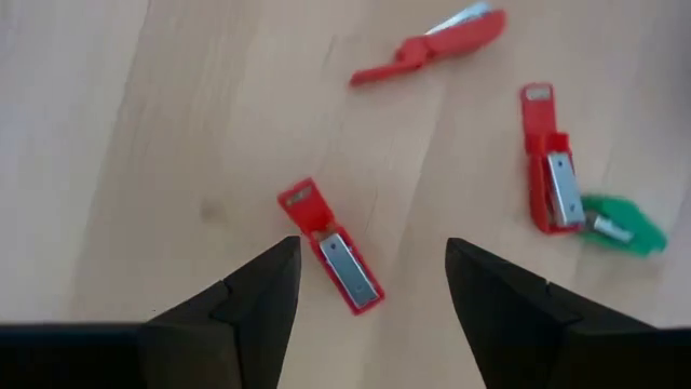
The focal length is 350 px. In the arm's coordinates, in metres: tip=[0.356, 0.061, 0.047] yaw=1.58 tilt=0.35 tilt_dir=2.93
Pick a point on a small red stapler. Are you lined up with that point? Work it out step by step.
Small red stapler: at (336, 251)
Going straight down, the gripper lands at: (357, 230)
Gap right in the picture ≈ -0.011 m
Gap up in the picture ≈ -0.007 m
Picture right, in the arm's axes = (cos(yaw), sin(yaw)) = (cos(1.58), sin(1.58)) = (-0.009, 1.000)
Picture up, in the arm's axes = (-sin(yaw), cos(yaw)) = (-1.000, -0.009)
Move = gap right * picture right + gap up * picture up = -0.011 * (-0.009, 1.000) + (-0.007) * (-1.000, -0.009) = (0.007, -0.011) m
Goal = tip + move = (0.356, 0.061) + (0.007, -0.011) = (0.363, 0.050) m
Distance to move = sqrt(0.007^2 + (-0.011)^2) = 0.013 m
Lined up (within 0.02 m)? 0.013 < 0.02, so yes
